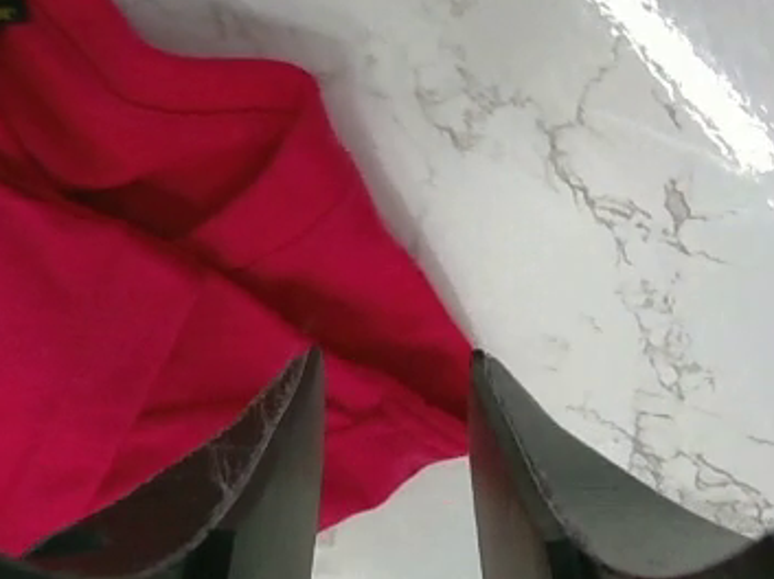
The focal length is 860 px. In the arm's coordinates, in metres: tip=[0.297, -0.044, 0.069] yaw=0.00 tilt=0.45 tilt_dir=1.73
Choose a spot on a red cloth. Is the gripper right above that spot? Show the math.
Red cloth: at (16, 259)
Where the gripper would land: (414, 235)
Offset right in the picture ≈ -0.095 m
Offset up in the picture ≈ -0.004 m
Picture right, in the arm's axes = (cos(yaw), sin(yaw)) = (cos(0.00), sin(0.00)) = (1.000, 0.000)
Picture up, in the arm's axes = (-sin(yaw), cos(yaw)) = (0.000, 1.000)
Move = offset right × picture right + offset up × picture up = -0.095 × (1.000, 0.000) + (-0.004) × (0.000, 1.000) = (-0.095, -0.004) m
Target = tip + move = (0.297, -0.044) + (-0.095, -0.004) = (0.202, -0.048) m
Length of the move = √((-0.095)² + (-0.004)²) = 0.095 m
Lined up (within 0.02 m)? 0.095 ≥ 0.02, so no
